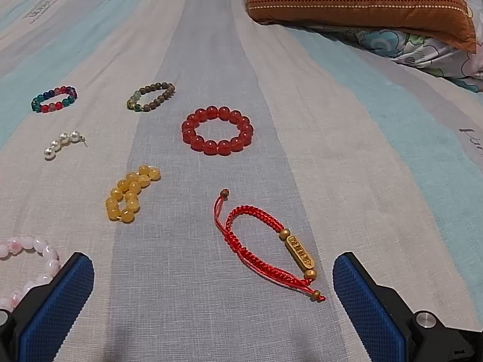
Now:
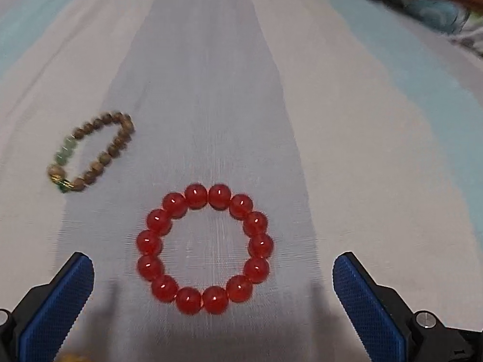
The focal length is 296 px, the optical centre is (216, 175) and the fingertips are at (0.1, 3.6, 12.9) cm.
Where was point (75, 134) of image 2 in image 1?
[140, 90]
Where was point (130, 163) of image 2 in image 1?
[175, 102]
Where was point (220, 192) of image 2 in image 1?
[225, 110]
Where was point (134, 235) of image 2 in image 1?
[180, 125]
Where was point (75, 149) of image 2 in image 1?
[141, 97]
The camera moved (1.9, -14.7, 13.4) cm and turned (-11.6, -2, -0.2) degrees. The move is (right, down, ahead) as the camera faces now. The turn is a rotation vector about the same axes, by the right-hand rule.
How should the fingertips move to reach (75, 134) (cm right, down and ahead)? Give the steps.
In image 1: (140, 90)
Lens distortion: large, but it mostly cancels out here
Corrected for the turn = (140, 90) rotated by (11.6, 2, 0.2) degrees = (145, 21)
Shift in y = 21 - 134 = -113 px
Pixels from centre = 21 - 175 = -154 px
Depth = (focal length × move down - pixels from centre × move ahead) / shift = (296 × (-14.7) - (-154) × 13.4) / (-113) = (-4351.2 - (-2063.6)) / (-113) = -2287.6 / (-113) = 20.2 cm
Right of the camera ≈ -10.5 cm
Down from the camera ≈ -3.1 cm
Offset = (right, down, depth) - fingertips = (-10.5, -3.1, 20.2) - (0.1, 3.6, 12.9) = (-10.6, -6.7, 7.3) cm
Between the fingers? no
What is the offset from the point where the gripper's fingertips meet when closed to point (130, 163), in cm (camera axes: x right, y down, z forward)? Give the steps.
In image 1: (175, 102)
Lens distortion: small
Corrected for the turn = (175, 102) rotated by (11.6, 2, 0.2) degrees = (183, 34)
Shift in y = 34 - 163 = -129 px
Pixels from centre = 34 - 175 = -141 px
Depth = (focal length × move down - pixels from centre × move ahead) / shift = (296 × (-14.7) - (-141) × 13.4) / (-129) = (-4351.2 - (-1889.4)) / (-129) = -2461.8 / (-129) = 19.1 cm
Right of the camera ≈ -5.7 cm
Down from the camera ≈ -0.8 cm
Offset = (right, down, depth) - fingertips = (-5.7, -0.8, 19.1) - (0.1, 3.6, 12.9) = (-5.8, -4.4, 6.2) cm
Between the fingers? no
